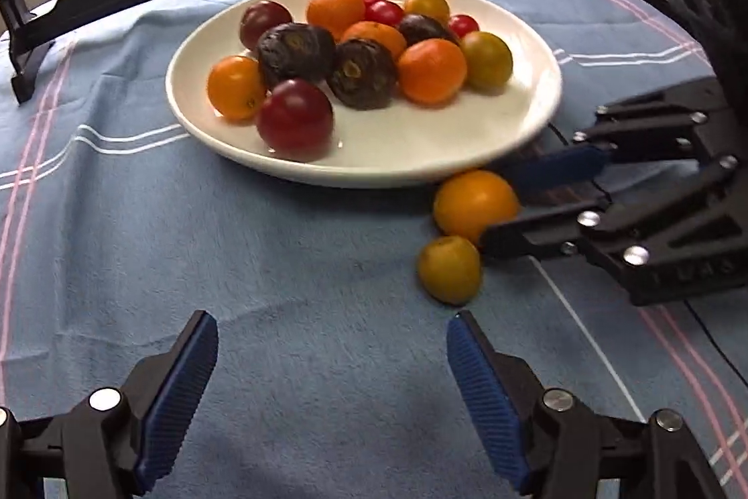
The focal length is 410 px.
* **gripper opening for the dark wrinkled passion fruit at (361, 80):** 0.037 meters
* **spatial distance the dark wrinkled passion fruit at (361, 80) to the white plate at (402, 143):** 0.044 meters
